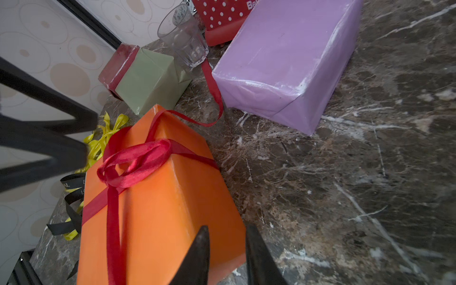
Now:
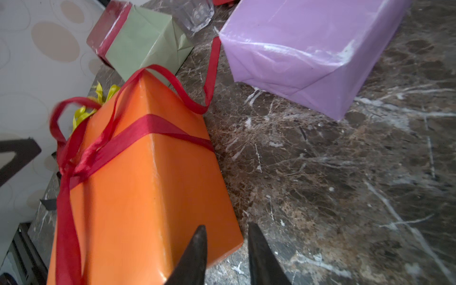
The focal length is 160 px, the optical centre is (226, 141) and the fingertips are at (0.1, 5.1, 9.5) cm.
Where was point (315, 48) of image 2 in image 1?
[281, 83]
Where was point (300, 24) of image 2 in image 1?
[270, 66]
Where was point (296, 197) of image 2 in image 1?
[281, 201]
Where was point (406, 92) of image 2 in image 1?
[359, 110]
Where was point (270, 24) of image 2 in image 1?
[249, 66]
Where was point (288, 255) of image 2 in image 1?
[278, 253]
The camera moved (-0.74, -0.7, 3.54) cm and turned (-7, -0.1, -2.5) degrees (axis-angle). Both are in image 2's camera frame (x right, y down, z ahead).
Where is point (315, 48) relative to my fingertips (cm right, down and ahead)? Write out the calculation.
Same point in image 1: (281, 83)
Lens distortion: small
With the camera's turn undone = (281, 83) rotated by (7, 0.1, 2.5) degrees = (287, 62)
Disparity in x = 287 - 315 = -28 px
Pixels from centre = 287 - 226 = 61 px
Depth = (focal length * move right - pixels from centre * move ahead) / disparity = (160 * (-0.74) - 61 * 3.54) / (-28) = (-118.4 - 215.94) / (-28) = -334.34 / (-28) = 11.9 cm
Right of the camera: about 6.6 cm
Down from the camera: about -6.5 cm
Offset = (right, down, depth) - fingertips = (6.6, -6.5, 11.9) - (0.1, 5.1, 9.5) = (6.5, -11.6, 2.4) cm
Between the fingers? no
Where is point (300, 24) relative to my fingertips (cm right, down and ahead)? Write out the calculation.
Same point in image 1: (270, 66)
Lens distortion: small
With the camera's turn undone = (270, 66) rotated by (7, 0.1, 2.5) degrees = (277, 43)
Disparity in x = 277 - 300 = -23 px
Pixels from centre = 277 - 226 = 51 px
Depth = (focal length * move right - pixels from centre * move ahead) / disparity = (160 * (-0.74) - 51 * 3.54) / (-23) = (-118.4 - 180.54) / (-23) = -298.94 / (-23) = 13.0 cm
Right of the camera: about 6.0 cm
Down from the camera: about -8.9 cm
Offset = (right, down, depth) - fingertips = (6.0, -8.9, 13.0) - (0.1, 5.1, 9.5) = (5.9, -14.0, 3.5) cm
Between the fingers? no
